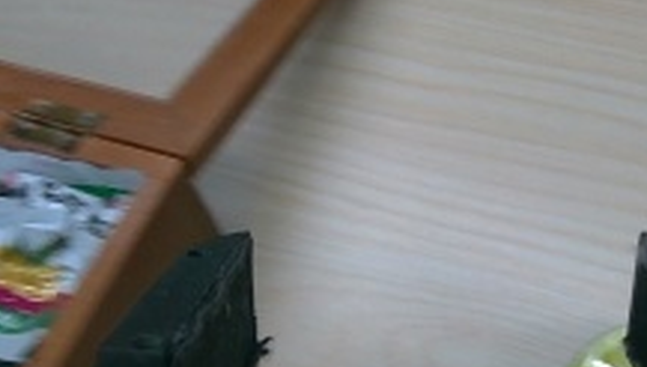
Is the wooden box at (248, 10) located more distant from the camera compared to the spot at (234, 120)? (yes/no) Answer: yes
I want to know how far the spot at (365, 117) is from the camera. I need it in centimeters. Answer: 23.8 cm
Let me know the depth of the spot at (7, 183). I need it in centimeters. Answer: 18.2 cm
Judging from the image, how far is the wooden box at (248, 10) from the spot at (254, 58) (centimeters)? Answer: 2.8 cm
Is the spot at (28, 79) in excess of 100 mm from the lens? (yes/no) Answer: yes
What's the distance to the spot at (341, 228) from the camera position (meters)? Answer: 0.212 m
